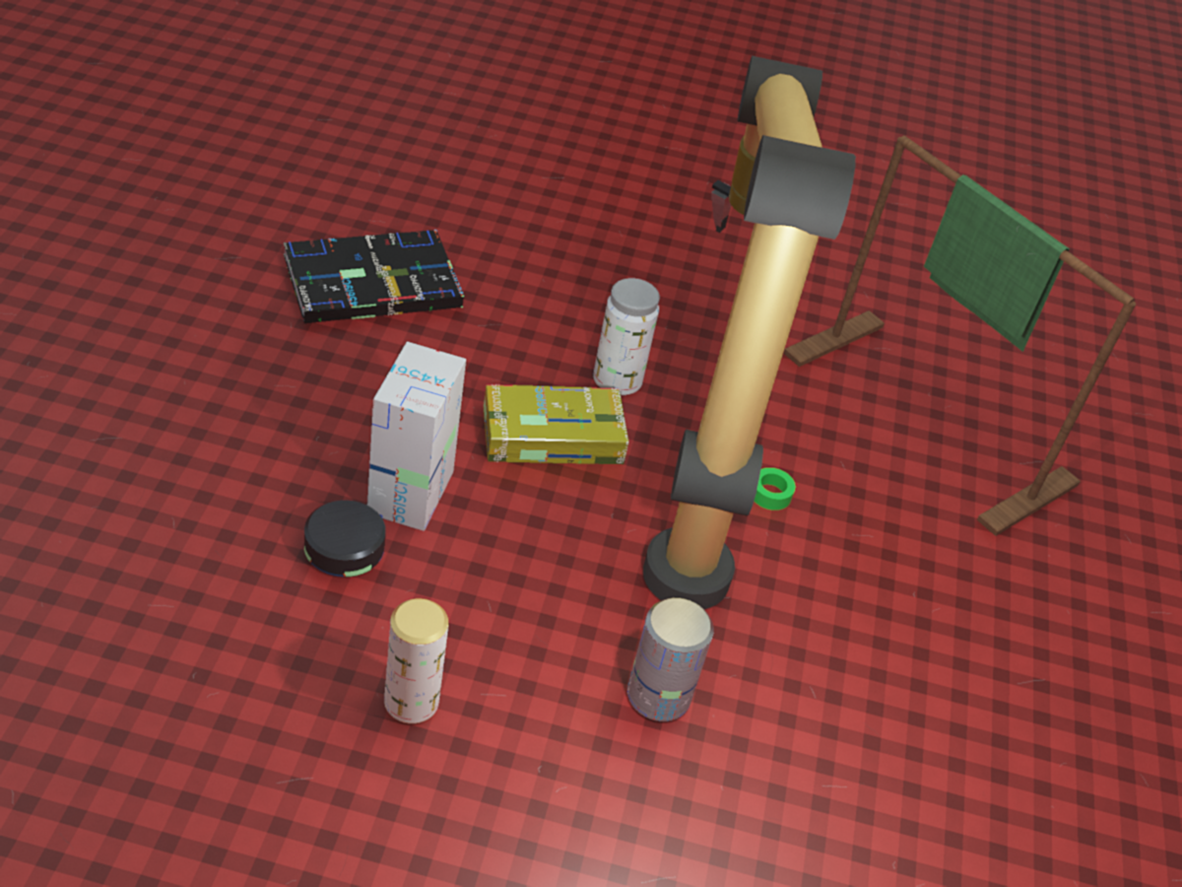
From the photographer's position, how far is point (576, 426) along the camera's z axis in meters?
1.719

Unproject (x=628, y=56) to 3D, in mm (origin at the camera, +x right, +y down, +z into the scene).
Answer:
(62, -628, 2407)

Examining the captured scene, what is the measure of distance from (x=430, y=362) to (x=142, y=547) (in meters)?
0.358

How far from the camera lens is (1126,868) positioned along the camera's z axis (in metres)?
1.445

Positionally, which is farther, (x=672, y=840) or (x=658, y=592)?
(x=658, y=592)

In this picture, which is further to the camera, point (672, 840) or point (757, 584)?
point (757, 584)

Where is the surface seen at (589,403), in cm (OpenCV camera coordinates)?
(-0.2, -4.7, 175.0)

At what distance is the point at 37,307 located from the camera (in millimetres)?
1787

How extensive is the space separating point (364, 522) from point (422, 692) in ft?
0.782

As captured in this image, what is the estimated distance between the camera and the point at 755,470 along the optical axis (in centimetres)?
147.8

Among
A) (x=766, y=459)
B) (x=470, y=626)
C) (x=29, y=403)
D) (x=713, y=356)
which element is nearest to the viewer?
(x=470, y=626)

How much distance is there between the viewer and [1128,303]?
157.1cm

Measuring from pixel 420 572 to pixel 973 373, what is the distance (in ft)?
2.675

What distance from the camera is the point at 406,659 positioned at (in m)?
1.371

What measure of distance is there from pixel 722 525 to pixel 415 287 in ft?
1.891

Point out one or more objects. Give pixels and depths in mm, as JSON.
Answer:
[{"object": "box", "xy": [555, 425], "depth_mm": 1715}]

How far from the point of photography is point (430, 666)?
138.4 centimetres

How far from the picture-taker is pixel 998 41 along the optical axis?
2628 mm
